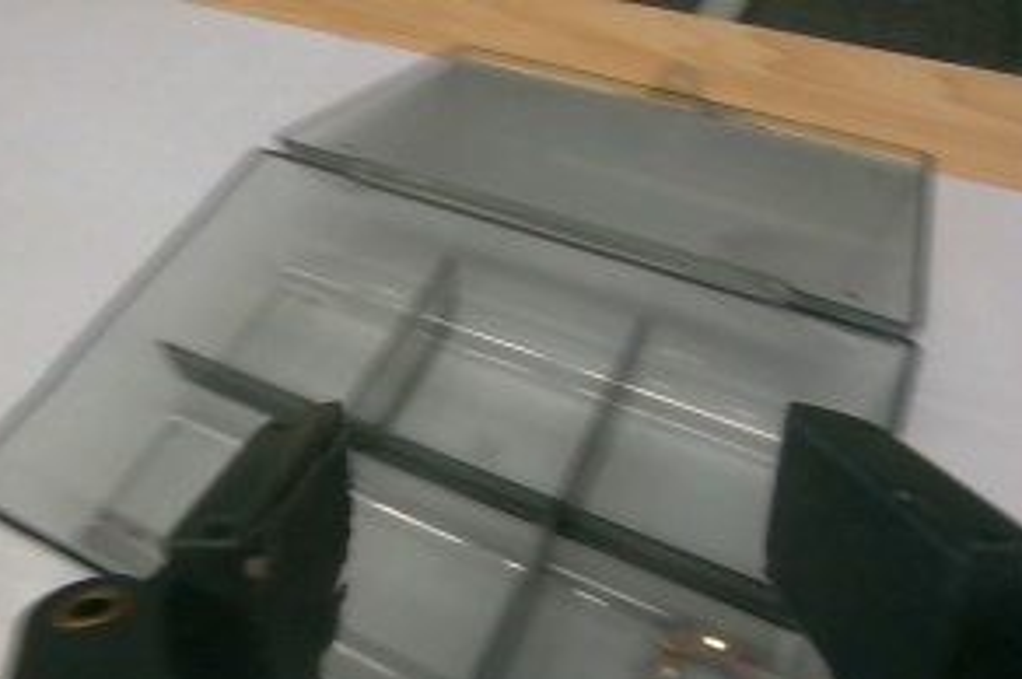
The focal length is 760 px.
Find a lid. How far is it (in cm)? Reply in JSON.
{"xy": [768, 208], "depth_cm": 24.4}
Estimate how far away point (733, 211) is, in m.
0.245
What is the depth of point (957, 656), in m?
0.067
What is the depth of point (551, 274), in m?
0.211
